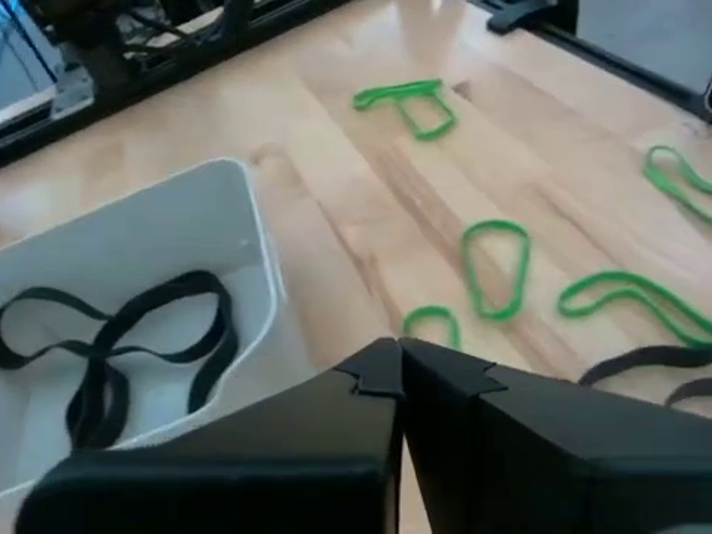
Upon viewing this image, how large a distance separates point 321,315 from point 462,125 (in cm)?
18.2

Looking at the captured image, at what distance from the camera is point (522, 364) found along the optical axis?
229 millimetres

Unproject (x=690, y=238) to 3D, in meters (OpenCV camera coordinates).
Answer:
(0.172, -0.015, 0.248)

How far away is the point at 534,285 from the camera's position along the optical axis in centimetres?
25.4

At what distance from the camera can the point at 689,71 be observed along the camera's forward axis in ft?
1.127

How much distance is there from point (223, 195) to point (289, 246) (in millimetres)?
64

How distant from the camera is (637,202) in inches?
10.65

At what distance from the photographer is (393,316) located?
26.5cm

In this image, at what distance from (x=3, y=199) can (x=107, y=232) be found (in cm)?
29.8

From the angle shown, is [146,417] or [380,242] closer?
[146,417]

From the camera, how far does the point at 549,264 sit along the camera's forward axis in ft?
0.853

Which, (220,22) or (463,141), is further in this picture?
(220,22)

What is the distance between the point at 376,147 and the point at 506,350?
19.5 centimetres

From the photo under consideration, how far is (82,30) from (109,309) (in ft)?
1.177

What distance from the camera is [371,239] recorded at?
30.8 cm

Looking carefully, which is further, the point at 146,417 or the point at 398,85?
the point at 398,85

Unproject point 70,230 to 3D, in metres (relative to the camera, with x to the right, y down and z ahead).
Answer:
(-0.161, -0.020, 0.266)

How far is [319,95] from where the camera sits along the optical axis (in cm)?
43.8

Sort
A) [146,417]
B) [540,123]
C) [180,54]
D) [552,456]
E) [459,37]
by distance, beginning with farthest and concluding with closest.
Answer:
[180,54] → [459,37] → [540,123] → [146,417] → [552,456]

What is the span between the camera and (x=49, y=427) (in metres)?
0.274

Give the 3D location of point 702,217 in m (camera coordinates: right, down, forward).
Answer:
(0.182, -0.026, 0.253)

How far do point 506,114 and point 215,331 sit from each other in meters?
0.251

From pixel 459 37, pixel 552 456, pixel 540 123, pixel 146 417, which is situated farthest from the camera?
pixel 459 37
